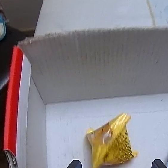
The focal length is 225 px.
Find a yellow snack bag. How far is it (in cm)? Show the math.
Position in the image: (111, 142)
Endpoints: (107, 122), (115, 164)
Span in the image = sqrt((115 - 107)**2 + (164 - 122)**2) = 43 px
Physical span ~ 4.2 cm
Distance from the camera = focal length * physical span / span in the image = 225 * 4.2 / 43 = 22.0 cm
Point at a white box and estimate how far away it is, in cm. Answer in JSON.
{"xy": [149, 61], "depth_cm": 22.1}
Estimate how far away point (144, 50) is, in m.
0.207
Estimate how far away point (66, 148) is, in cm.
24.4
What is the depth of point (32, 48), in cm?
18.0
